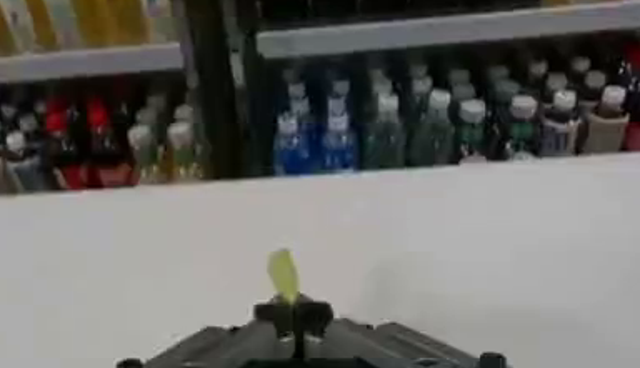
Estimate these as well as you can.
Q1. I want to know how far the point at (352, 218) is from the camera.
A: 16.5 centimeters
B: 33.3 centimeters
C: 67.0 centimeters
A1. B

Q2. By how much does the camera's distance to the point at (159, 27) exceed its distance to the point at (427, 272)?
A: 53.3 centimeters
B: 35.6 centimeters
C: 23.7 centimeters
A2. A

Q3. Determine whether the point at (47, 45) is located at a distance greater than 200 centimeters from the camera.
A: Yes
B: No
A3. B

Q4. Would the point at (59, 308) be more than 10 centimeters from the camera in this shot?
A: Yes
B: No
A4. A

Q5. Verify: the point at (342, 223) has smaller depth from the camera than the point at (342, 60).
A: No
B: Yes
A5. B

